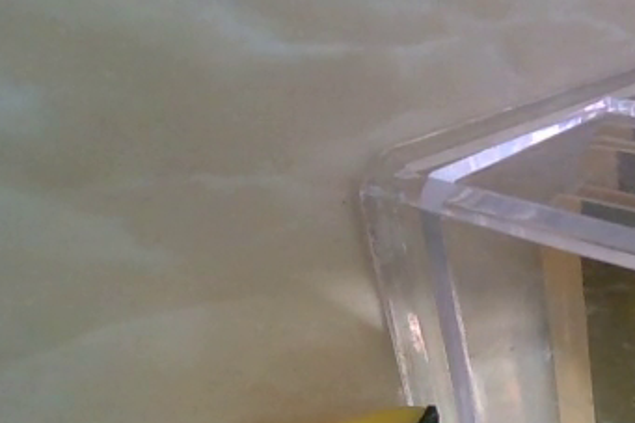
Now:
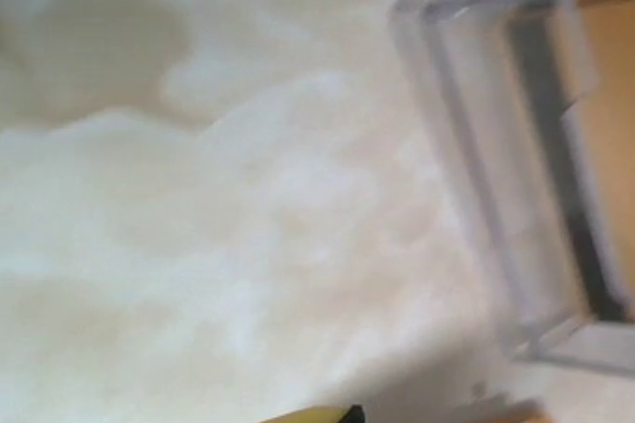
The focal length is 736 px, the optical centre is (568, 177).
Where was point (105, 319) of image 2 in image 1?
out of view
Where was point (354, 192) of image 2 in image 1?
out of view
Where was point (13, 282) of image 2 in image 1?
out of view
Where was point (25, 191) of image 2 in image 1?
out of view
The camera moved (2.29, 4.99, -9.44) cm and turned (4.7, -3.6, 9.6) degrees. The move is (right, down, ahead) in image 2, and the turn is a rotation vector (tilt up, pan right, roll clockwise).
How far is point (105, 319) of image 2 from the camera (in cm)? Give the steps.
In image 1: out of view, so can't triangulate
Depth by eye ≈ 14.9 cm
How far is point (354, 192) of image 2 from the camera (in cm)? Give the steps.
In image 1: out of view, so can't triangulate
Depth by eye ≈ 17.7 cm
